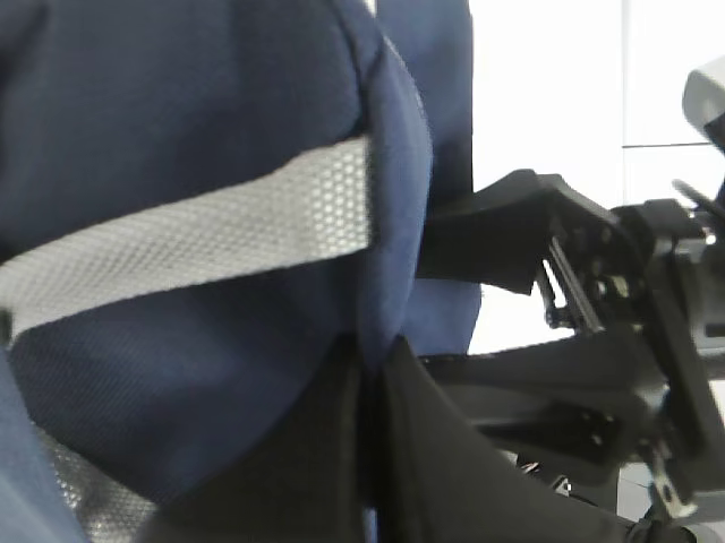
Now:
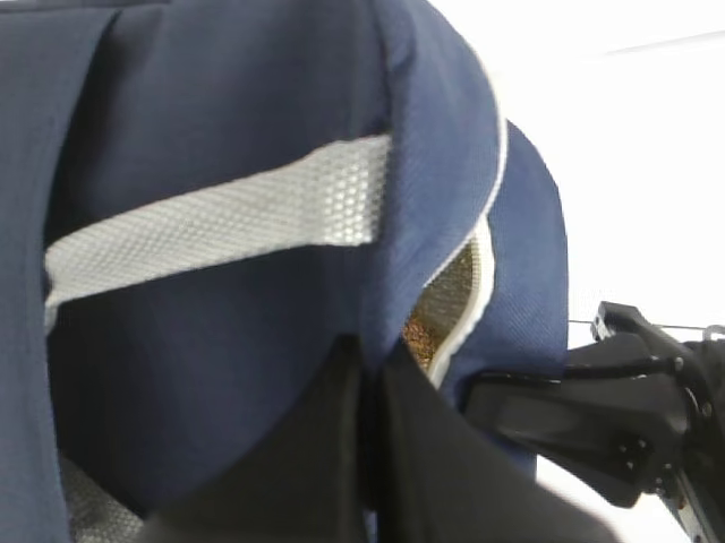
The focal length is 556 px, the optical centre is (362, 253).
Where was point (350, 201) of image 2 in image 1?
moved
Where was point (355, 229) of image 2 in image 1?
moved
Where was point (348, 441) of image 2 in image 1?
on the gripper
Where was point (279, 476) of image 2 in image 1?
on the gripper
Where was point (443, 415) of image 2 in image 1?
on the gripper
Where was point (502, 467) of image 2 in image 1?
on the gripper
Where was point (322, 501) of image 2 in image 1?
on the gripper
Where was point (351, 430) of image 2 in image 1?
on the gripper
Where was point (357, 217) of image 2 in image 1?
moved
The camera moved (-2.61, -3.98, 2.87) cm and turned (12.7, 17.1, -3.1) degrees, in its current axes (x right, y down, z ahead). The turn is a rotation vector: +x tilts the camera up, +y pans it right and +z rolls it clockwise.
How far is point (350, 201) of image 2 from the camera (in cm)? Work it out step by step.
In image 1: it moved, so can't triangulate
Depth by eye ≈ 10.2 cm
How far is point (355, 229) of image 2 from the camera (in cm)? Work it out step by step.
In image 1: it moved, so can't triangulate
Depth by eye ≈ 10.3 cm
